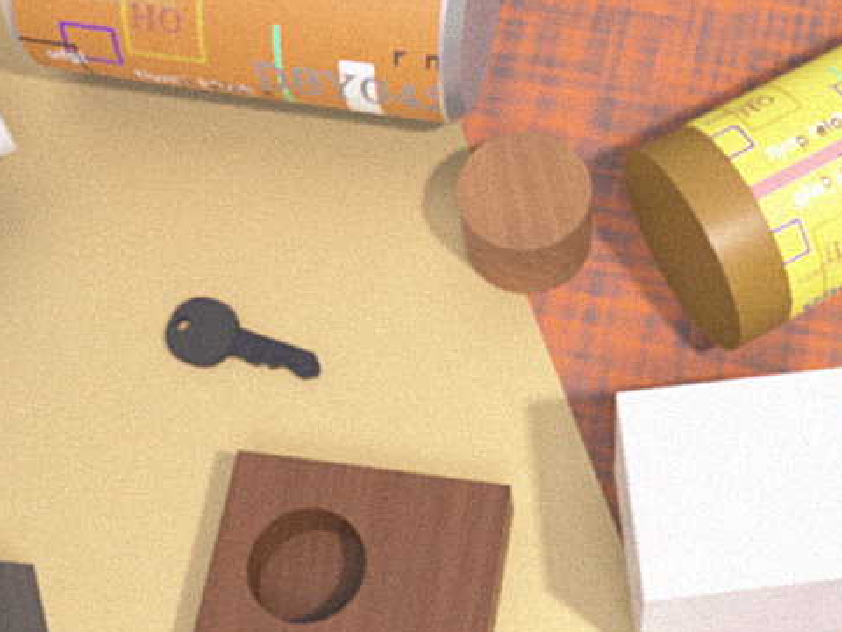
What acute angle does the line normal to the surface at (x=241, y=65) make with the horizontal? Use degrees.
8°.
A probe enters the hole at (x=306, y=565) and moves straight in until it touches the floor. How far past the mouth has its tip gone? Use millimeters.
18 millimeters.
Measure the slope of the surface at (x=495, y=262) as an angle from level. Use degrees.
90°.
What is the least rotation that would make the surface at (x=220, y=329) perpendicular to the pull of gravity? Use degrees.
0°.
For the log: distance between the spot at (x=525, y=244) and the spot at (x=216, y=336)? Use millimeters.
85 millimeters.
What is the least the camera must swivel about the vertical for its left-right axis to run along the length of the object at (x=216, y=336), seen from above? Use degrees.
22°.
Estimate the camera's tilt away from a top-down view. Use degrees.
25°.
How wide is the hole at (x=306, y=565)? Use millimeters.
28 millimeters.
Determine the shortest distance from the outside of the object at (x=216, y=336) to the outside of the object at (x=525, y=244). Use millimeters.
48 millimeters.
